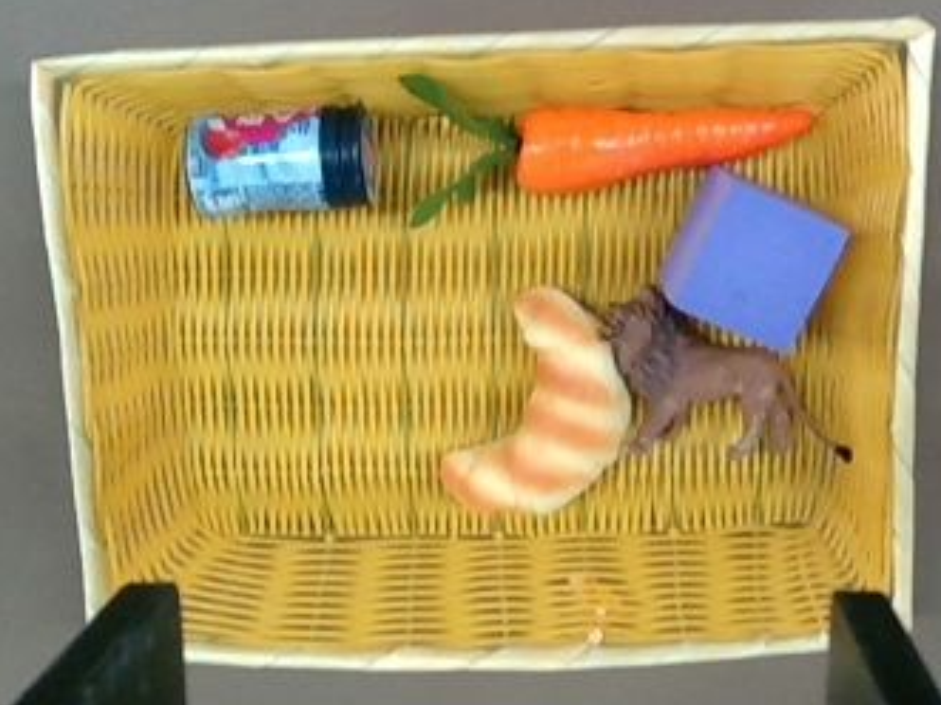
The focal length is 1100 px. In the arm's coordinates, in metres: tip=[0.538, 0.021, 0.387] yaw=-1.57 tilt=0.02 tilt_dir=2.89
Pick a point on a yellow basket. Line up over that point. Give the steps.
Yellow basket: pixel (473, 58)
Going straight down, the gripper lands at: (564, 231)
Offset right in the image ≈ -0.037 m
Offset up in the image ≈ 0.085 m
Image right, in the arm's axes = (cos(yaw), sin(yaw)) = (cos(-1.57), sin(-1.57)) = (0.001, -1.000)
Image up, in the arm's axes = (-sin(yaw), cos(yaw)) = (1.000, 0.001)
Move = offset right × image right + offset up × image up = -0.037 × (0.001, -1.000) + 0.085 × (1.000, 0.001) = (0.085, 0.037) m
Target = tip + move = (0.538, 0.021) + (0.085, 0.037) = (0.623, 0.058) m
Distance to move = √(0.085² + 0.037²) = 0.093 m
Lined up before moving (within 0.02 m)? 0.093 ≥ 0.02, so no
